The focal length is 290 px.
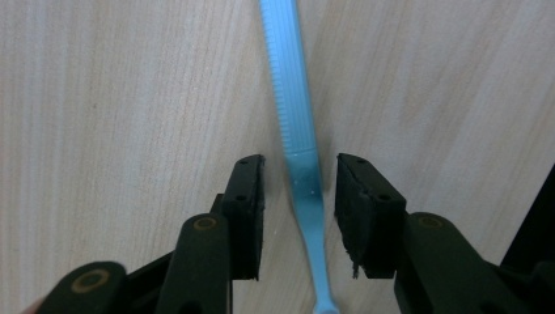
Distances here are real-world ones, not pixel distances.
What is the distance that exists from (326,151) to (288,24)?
0.049 meters

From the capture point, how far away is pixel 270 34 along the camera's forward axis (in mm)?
99

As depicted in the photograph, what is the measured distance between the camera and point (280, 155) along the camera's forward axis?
0.115 m

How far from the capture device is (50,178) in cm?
11.5

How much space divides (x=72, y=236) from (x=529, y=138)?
7.76 inches

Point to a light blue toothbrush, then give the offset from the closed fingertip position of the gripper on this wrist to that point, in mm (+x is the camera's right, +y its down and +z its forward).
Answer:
[297, 123], offset (-2, -20, -7)

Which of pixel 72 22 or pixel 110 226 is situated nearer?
pixel 72 22

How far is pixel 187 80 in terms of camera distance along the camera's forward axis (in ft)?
0.348

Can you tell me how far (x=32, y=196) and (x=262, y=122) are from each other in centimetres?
10.1

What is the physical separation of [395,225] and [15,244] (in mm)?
154

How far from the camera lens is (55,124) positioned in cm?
10.9

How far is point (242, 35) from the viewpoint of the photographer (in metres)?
0.102

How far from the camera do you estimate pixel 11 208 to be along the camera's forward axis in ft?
0.388

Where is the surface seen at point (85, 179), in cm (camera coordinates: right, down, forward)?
(-7.9, 0.9, 11.6)

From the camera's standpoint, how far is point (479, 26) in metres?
0.104

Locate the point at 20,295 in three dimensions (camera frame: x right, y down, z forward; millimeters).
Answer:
(-118, 63, 130)
